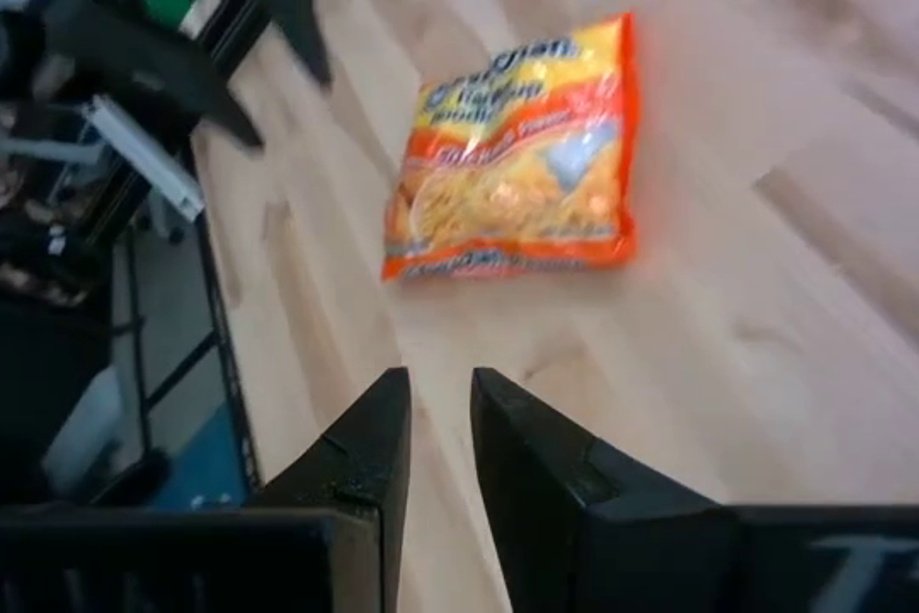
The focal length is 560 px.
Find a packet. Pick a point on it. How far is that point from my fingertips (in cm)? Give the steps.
Where the fingertips would meet: pixel (450, 401), depth ≈ 10.9 cm
Packet: pixel (513, 162), depth ≈ 24.5 cm
Ahead = object depth - fingertip depth = 24.5 - 10.9 = 13.6 cm
Right of the fingertips ≈ 4.1 cm
Down from the fingertips ≈ -8.2 cm
Distance = √(ahead² + right² + down²) = √(13.6² + 4.1² + (-8.2)²) = 16.4 cm
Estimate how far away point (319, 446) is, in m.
0.073
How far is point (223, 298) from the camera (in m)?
0.455
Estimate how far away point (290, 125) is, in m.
0.445
